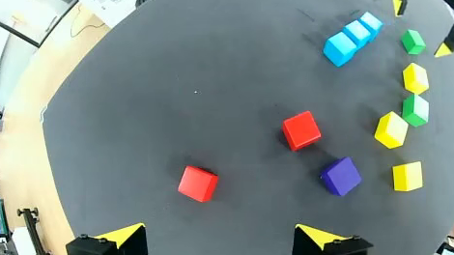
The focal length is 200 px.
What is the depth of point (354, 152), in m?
0.201
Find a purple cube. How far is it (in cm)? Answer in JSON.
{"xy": [341, 177], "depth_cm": 17.5}
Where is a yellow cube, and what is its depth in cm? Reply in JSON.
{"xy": [390, 133], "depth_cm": 16.5}
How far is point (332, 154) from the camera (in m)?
0.207
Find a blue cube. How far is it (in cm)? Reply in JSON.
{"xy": [339, 49], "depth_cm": 19.0}
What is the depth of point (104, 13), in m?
1.015
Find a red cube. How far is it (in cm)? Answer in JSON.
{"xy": [197, 184], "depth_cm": 20.9}
